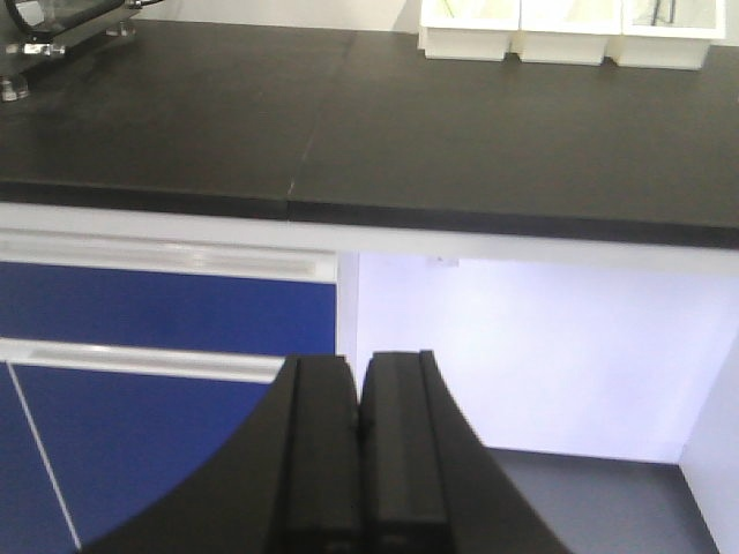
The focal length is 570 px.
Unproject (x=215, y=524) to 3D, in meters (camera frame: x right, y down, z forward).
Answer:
(-0.016, 0.032, 0.066)

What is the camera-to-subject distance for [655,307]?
95.6 cm

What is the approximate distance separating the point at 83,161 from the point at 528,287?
69.5 centimetres

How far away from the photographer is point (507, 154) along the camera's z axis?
619 mm

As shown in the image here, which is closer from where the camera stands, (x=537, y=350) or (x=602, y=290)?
(x=602, y=290)

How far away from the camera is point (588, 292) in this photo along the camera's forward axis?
0.95 metres

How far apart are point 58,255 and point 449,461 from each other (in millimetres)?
611

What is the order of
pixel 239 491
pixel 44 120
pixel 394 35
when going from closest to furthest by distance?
1. pixel 239 491
2. pixel 44 120
3. pixel 394 35

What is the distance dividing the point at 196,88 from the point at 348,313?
0.37 metres

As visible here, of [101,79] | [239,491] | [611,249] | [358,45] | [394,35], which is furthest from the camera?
[394,35]

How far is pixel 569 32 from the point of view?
2.951 feet

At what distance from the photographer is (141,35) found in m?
1.03

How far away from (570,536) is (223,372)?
746 mm

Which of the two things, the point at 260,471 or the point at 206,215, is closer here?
the point at 260,471

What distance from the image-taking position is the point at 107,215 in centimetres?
55.3

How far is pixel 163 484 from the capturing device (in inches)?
30.33

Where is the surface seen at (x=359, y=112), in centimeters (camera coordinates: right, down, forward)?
(0.2, -17.3, 71.5)

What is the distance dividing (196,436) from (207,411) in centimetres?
5.0

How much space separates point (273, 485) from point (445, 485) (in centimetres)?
2.3

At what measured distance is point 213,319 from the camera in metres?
0.62

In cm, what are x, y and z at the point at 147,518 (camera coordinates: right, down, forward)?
(-2.4, 3.1, 6.6)

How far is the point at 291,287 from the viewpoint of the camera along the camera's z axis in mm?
590

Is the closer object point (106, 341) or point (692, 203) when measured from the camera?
point (692, 203)
